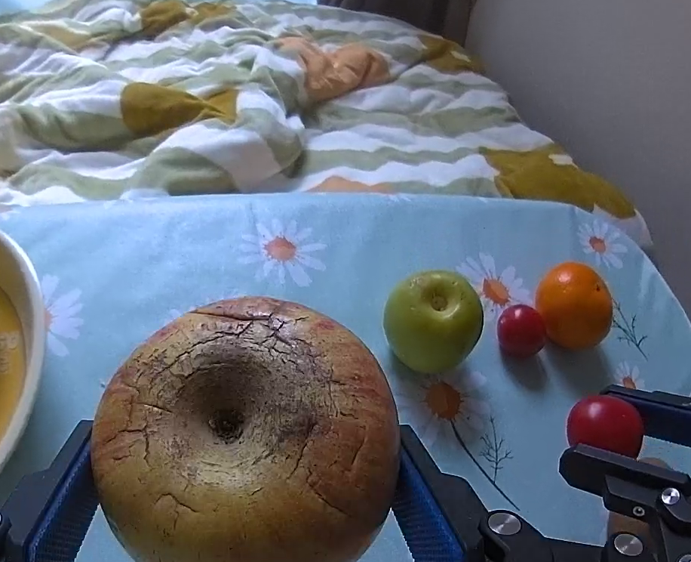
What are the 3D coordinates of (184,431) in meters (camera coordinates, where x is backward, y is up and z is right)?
(-0.081, -0.029, -0.030)

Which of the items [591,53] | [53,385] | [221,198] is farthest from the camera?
[591,53]

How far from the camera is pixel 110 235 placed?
0.262m

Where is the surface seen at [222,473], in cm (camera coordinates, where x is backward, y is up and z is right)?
(-7.6, -3.4, -2.1)

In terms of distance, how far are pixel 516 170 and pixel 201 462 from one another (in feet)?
2.178

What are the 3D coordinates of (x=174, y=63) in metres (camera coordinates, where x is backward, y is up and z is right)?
(-0.778, 0.424, -0.306)

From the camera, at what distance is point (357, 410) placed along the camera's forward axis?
87 millimetres

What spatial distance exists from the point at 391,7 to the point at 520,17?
0.422m

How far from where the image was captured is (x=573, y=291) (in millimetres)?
269

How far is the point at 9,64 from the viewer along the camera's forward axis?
608 millimetres

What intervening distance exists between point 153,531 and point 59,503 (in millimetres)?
20

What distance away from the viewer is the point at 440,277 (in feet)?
0.773

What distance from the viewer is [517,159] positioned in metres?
0.677

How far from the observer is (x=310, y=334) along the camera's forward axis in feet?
0.315

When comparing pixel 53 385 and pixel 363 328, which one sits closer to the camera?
pixel 53 385

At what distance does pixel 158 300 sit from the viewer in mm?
242

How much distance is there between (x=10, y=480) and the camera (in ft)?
0.518

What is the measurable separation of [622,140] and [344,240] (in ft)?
2.670

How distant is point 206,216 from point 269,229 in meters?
0.042

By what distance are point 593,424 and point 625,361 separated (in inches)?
7.58

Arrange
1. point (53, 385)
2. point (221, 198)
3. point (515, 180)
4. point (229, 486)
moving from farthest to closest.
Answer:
point (515, 180) > point (221, 198) > point (53, 385) > point (229, 486)

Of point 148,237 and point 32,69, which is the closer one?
point 148,237

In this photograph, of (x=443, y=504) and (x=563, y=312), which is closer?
(x=443, y=504)
